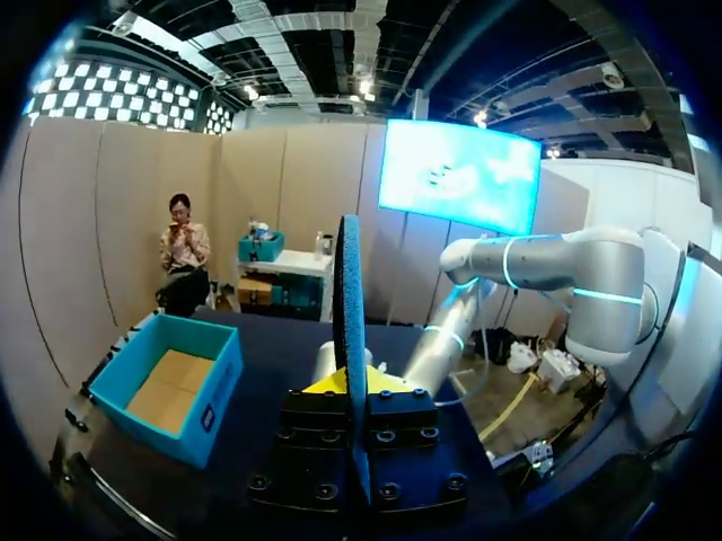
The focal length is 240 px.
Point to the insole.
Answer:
(351, 306)

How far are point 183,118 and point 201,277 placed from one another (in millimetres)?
5011

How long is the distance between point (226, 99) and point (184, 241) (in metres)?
5.569

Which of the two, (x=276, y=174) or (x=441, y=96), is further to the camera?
(x=441, y=96)

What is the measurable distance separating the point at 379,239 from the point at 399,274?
365 mm

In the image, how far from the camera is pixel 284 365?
670mm

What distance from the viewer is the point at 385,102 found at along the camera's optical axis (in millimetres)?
4647

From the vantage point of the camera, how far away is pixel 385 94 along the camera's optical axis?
14.255 ft

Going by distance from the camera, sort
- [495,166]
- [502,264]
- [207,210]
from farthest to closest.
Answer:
[207,210], [495,166], [502,264]

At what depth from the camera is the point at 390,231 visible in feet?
6.688

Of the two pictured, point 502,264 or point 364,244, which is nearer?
point 502,264

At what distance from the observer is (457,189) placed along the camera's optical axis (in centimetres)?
131.7

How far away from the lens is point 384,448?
6.4 cm

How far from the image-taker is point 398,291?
2.191 m

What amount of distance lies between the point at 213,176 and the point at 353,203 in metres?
1.621

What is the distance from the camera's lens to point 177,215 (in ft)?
4.764

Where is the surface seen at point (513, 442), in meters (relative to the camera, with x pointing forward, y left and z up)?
(1.047, -1.037, -1.114)

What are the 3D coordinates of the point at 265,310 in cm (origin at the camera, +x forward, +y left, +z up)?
(174.5, 72.4, -26.8)
